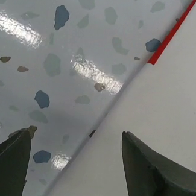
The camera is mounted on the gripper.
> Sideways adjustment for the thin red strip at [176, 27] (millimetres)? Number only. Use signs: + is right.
+93
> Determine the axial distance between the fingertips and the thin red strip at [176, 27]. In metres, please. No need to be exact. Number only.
0.12
